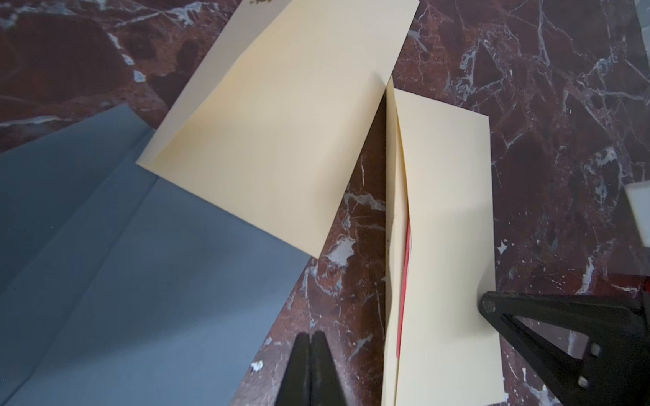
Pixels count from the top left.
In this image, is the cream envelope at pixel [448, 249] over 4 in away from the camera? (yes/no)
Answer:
Yes.
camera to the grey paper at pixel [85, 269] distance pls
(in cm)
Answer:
11.4 cm, roughly.
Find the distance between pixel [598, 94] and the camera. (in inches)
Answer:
About 13.3 in from the camera.
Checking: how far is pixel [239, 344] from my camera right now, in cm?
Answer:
13.8 cm or so.
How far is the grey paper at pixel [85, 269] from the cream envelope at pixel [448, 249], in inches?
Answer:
My estimate is 9.0 in.
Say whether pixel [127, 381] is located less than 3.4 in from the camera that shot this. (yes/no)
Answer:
No.
